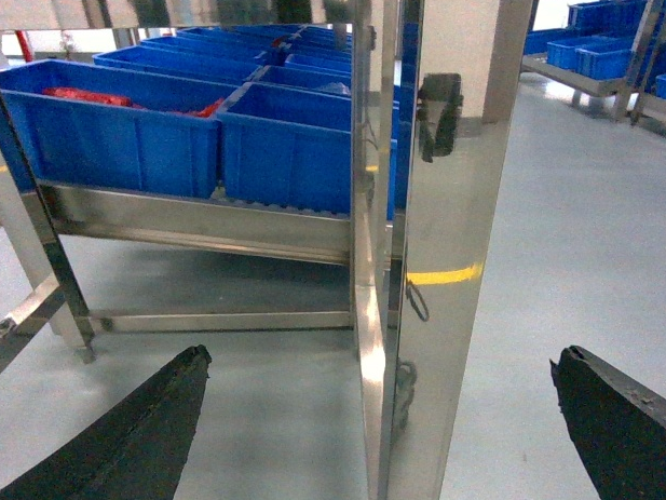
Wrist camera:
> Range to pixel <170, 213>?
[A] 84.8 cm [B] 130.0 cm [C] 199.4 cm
[A] 84.8 cm
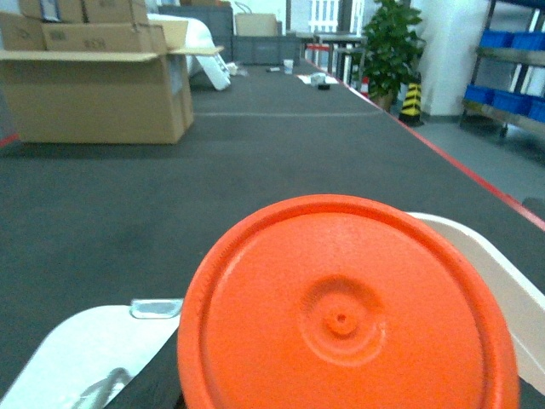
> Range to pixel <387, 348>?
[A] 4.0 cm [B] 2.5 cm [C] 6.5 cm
[C] 6.5 cm
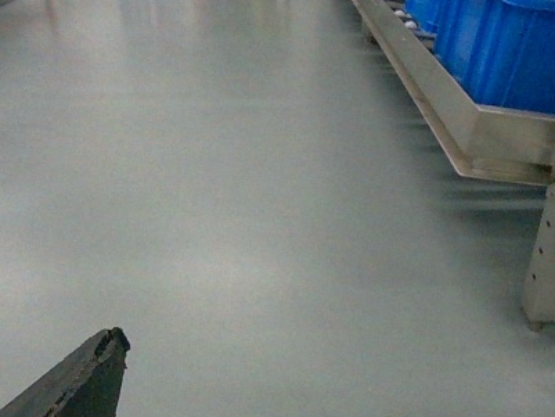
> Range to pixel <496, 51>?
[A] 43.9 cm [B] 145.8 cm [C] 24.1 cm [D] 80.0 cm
[D] 80.0 cm
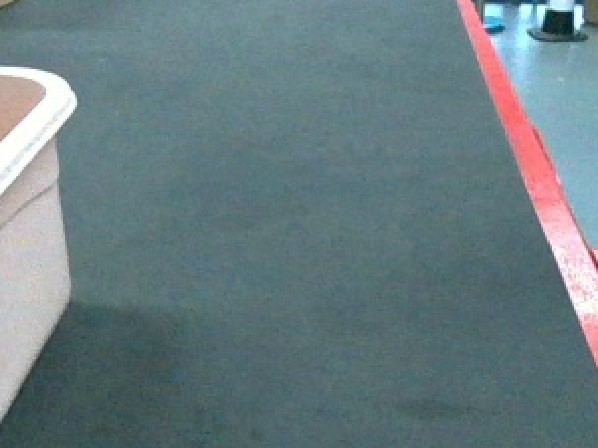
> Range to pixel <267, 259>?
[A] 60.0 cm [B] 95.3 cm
[A] 60.0 cm
